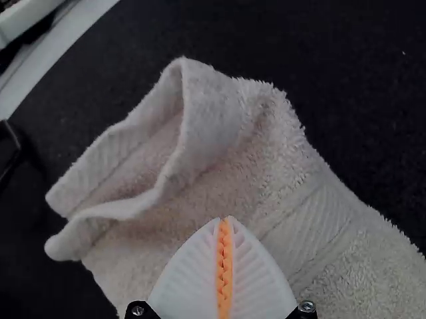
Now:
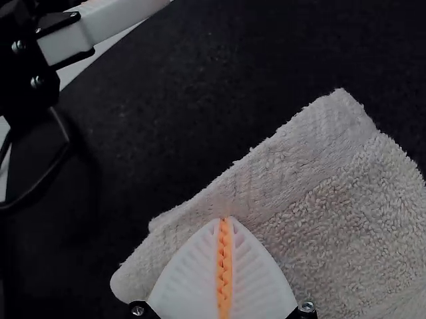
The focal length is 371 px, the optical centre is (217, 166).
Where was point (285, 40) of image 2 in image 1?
[192, 31]
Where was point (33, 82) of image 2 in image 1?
out of view
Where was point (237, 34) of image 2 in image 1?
[154, 33]
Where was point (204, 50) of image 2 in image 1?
[127, 52]
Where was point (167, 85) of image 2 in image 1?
[97, 88]
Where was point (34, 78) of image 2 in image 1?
out of view
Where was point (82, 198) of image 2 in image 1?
[33, 197]
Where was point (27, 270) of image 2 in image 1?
out of view
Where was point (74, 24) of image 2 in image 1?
out of view
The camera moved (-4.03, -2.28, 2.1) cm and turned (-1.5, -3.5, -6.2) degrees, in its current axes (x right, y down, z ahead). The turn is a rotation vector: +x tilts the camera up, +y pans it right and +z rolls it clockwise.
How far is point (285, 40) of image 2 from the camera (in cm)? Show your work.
Same point in image 1: (192, 31)
Lens distortion: too large to triangulate
Estimated depth ≈ 25.0 cm
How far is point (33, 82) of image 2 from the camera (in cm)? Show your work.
Same point in image 1: out of view, so can't triangulate
Estimated depth ≈ 13.9 cm
